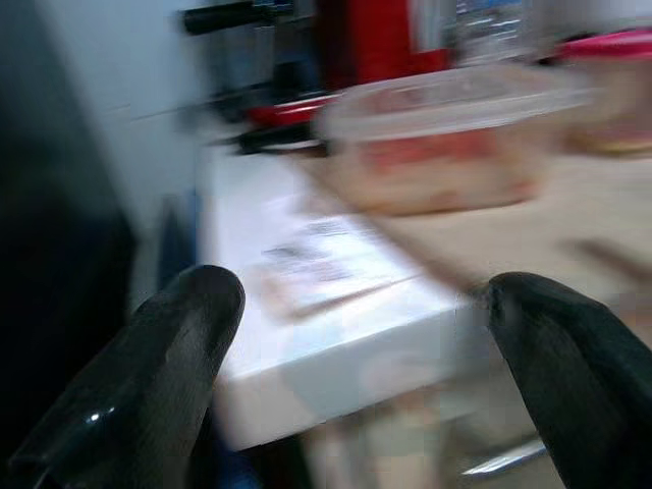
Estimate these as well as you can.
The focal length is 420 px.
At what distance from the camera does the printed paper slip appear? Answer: 0.182 metres
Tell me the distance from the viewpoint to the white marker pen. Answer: I can't tell, because I don't see any white marker pen.
